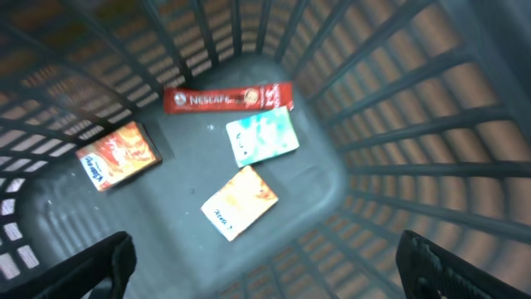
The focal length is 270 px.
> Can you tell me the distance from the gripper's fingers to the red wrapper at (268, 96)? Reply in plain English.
Measured from the fingertips, the red wrapper at (268, 96) is 253 millimeters away.
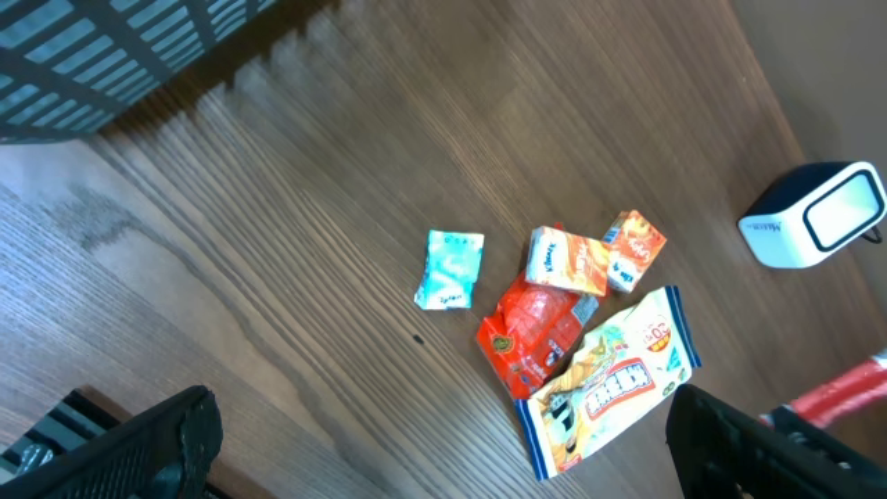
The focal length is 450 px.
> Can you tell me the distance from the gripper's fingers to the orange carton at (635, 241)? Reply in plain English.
Measured from the fingertips, the orange carton at (635, 241) is 426 millimeters away.
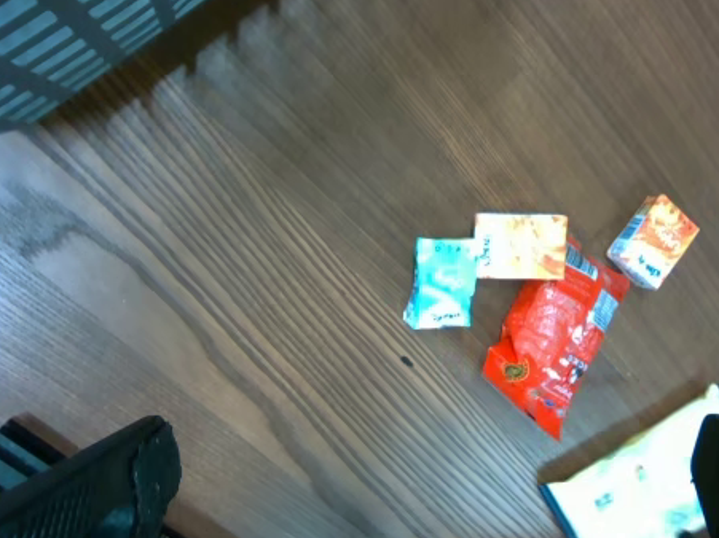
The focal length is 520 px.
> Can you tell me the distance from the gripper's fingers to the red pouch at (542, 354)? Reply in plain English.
Measured from the fingertips, the red pouch at (542, 354) is 350 millimeters away.
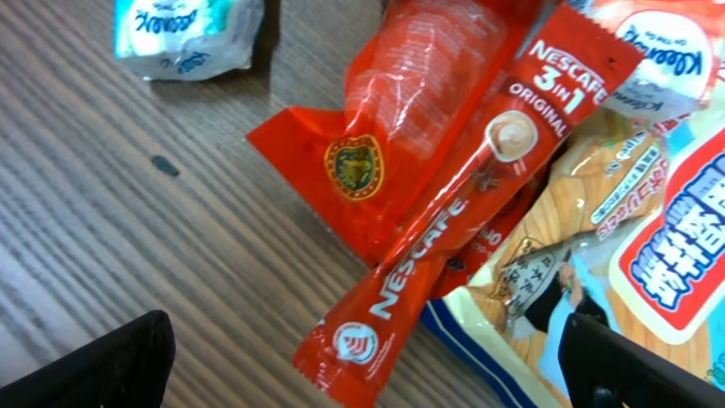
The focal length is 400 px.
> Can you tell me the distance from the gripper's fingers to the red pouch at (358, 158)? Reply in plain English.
Measured from the fingertips, the red pouch at (358, 158) is 72 millimeters away.
